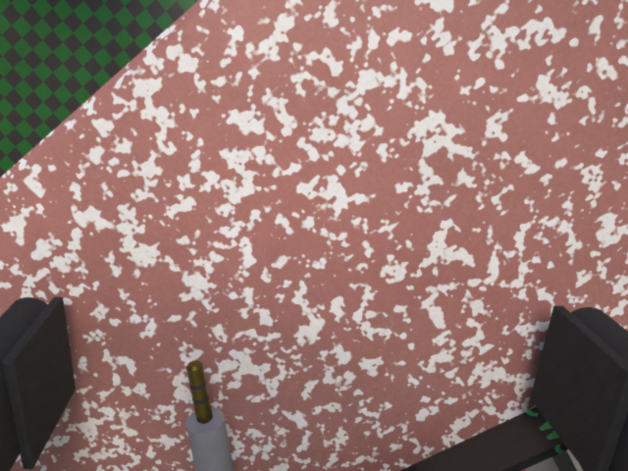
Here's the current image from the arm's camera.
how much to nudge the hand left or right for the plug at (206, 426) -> 2.0 centimetres left
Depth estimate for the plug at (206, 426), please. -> 10.6 centimetres
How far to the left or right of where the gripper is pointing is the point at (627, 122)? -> 5.8 centimetres right
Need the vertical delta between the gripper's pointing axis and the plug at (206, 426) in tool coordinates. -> 1.7 centimetres down
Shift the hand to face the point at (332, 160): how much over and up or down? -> 0.4 centimetres right; 3.8 centimetres up
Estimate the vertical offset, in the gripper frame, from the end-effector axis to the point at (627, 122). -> 4.5 centimetres up
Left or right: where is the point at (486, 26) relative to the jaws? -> right
